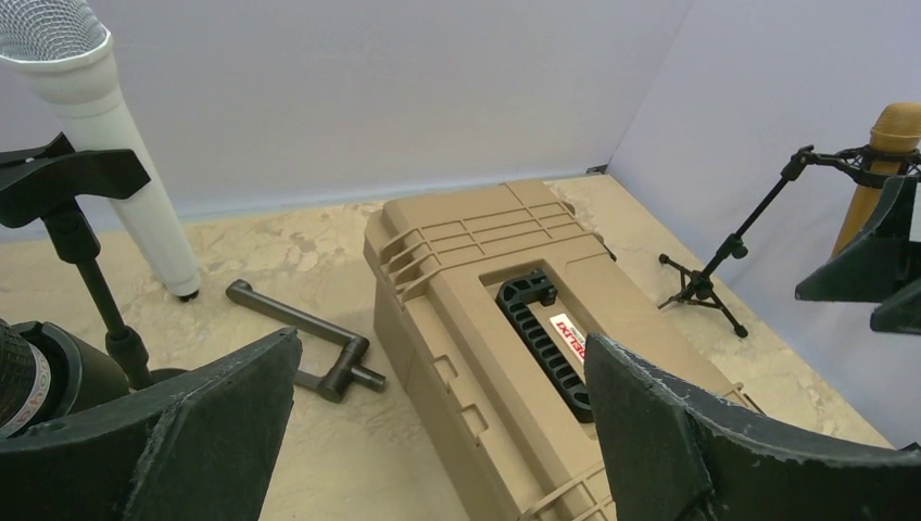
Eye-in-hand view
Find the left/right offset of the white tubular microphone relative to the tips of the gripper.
Roughly 187 mm left.
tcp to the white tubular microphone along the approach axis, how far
Roughly 145 mm ahead of the tips.
